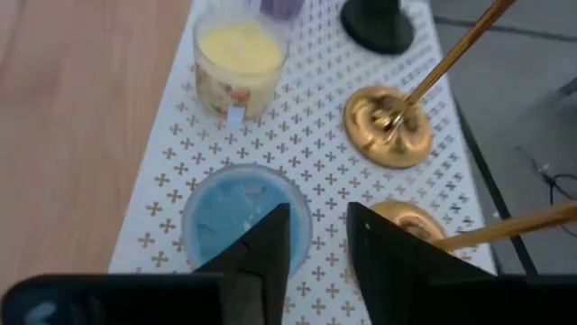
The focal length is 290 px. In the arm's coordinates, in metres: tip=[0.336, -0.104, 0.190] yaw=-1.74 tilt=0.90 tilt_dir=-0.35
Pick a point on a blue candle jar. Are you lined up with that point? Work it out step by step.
Blue candle jar: at (241, 217)
Spot straight below the gripper: (308, 224)
Gap right in the image: about -0.027 m
Gap up in the image: about 0.000 m
Image right, in the arm's axes = (cos(yaw), sin(yaw)) = (cos(-1.74), sin(-1.74)) = (-0.168, -0.986)
Image up, in the arm's axes = (-sin(yaw), cos(yaw)) = (0.986, -0.168)
Move = gap right * image right + gap up * image up = -0.027 * (-0.168, -0.986) + 0.000 * (0.986, -0.168) = (0.005, 0.027) m
Target = tip + move = (0.336, -0.104) + (0.005, 0.027) = (0.341, -0.077) m
Length of the move = sqrt(0.005^2 + 0.027^2) = 0.027 m
Lined up (within 0.02 m)? 0.027 >= 0.02, so no
